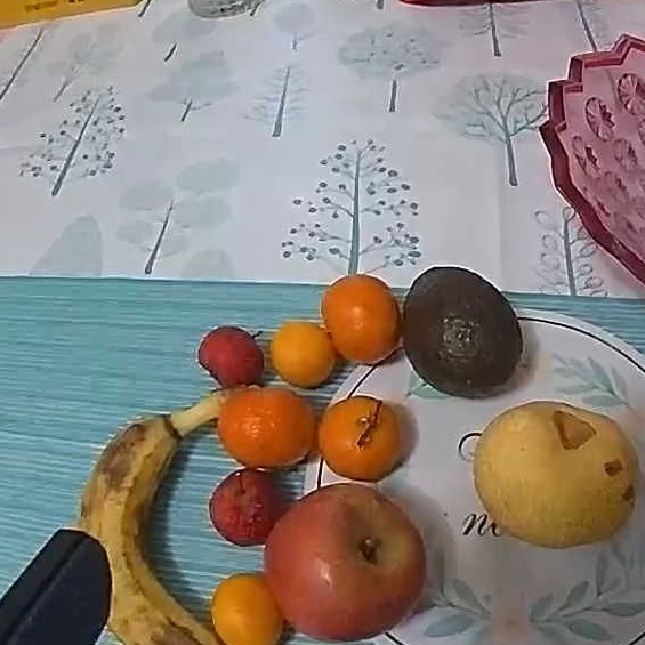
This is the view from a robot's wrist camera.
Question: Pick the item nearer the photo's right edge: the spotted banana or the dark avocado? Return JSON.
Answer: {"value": "the dark avocado"}

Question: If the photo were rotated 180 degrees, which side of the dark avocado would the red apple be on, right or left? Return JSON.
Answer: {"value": "right"}

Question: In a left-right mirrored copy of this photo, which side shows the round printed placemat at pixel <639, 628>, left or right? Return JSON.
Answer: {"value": "left"}

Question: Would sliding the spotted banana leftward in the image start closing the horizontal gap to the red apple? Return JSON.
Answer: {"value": "no"}

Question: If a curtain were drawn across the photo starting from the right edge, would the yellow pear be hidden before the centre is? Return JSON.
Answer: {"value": "yes"}

